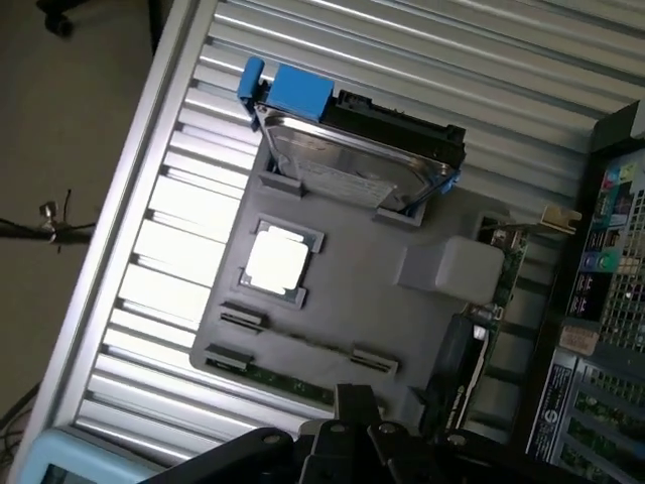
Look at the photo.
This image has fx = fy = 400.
- Please estimate how far the spot at pixel (421, 416) lies from the ram at (289, 379). Give it in centimeters.
- ~10.5 cm
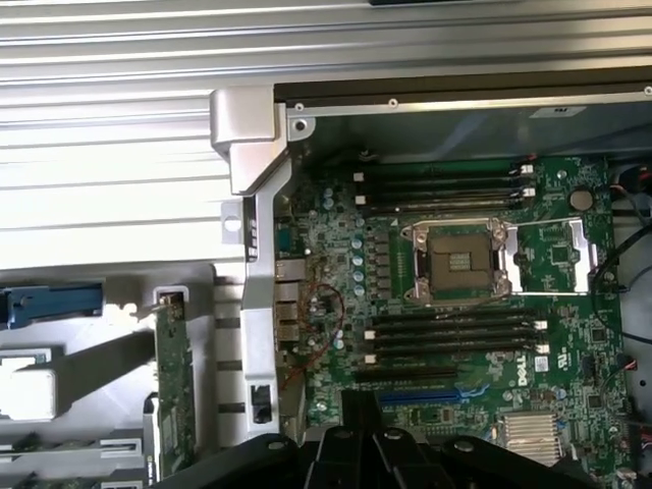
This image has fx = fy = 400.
- Please estimate how far the motherboard at (458, 306) lies from the white Dell logo at (521, 372). Give it in centimeters.
- ~8.1 cm
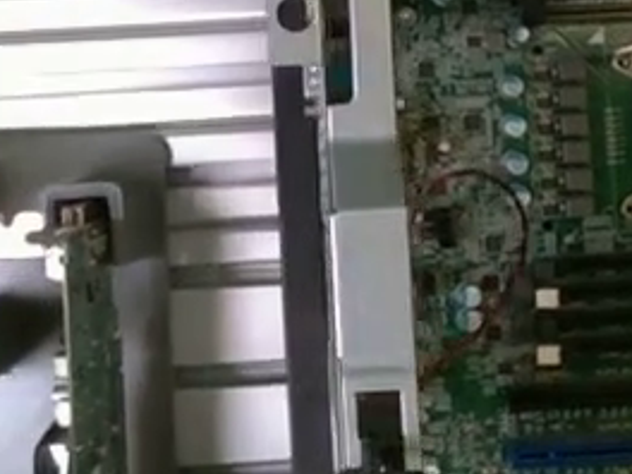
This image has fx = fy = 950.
- Please estimate how far the spot at pixel (585, 190) lies from the spot at pixel (135, 195). Give it in centimeters.
- ~17.3 cm
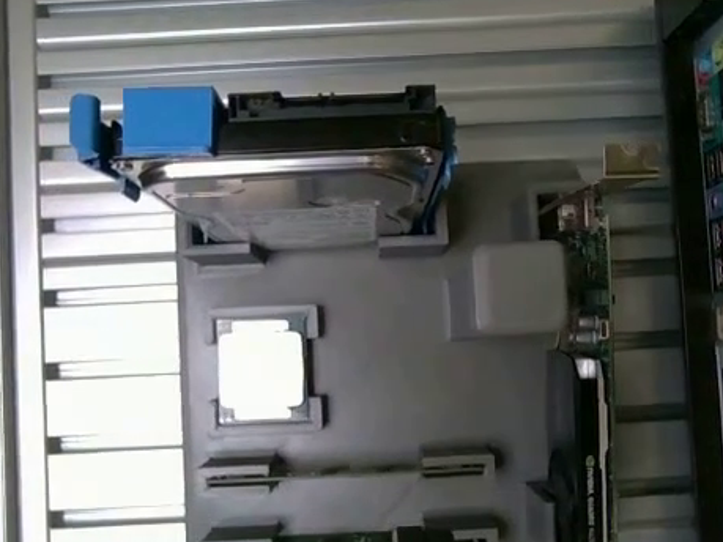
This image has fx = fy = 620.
- Please estimate how far the spot at pixel (687, 29) lies from the spot at pixel (43, 205). Give it in centimeters.
- ~35.4 cm
